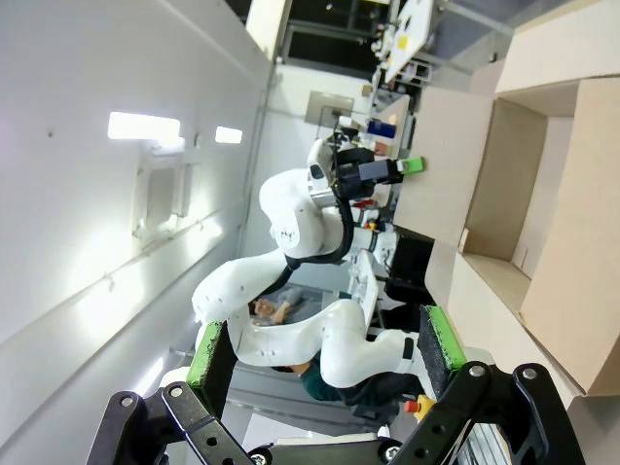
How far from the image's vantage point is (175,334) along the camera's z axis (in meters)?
3.93

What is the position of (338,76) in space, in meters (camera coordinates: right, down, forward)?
(0.479, -2.660, 5.627)

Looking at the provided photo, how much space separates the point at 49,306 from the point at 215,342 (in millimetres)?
2378

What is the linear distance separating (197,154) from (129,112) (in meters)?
1.32

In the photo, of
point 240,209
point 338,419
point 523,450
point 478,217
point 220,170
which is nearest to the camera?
point 523,450

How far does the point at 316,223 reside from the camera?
0.69 meters

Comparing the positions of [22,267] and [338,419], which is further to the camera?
[338,419]

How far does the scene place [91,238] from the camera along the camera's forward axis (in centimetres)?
218.8

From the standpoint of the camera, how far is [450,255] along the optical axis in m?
0.79

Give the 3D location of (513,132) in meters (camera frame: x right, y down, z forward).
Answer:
(0.306, -0.152, 0.459)

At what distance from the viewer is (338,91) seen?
5.66 metres

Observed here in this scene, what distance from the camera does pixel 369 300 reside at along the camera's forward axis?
1972 millimetres

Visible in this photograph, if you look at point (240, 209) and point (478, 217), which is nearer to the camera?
point (478, 217)

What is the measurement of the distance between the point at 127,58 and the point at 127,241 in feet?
4.77

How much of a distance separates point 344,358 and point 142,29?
258.2cm

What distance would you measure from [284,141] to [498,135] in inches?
217.41

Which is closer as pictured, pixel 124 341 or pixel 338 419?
pixel 124 341

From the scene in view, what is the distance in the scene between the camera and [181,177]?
3.37 metres

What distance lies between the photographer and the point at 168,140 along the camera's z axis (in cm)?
298.1

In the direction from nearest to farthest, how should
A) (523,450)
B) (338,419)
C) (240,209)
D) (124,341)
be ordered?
(523,450), (124,341), (338,419), (240,209)

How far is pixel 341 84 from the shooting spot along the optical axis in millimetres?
5647

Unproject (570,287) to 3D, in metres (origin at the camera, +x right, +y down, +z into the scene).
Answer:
(0.217, 0.044, 0.236)

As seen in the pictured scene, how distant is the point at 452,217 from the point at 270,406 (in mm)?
3399
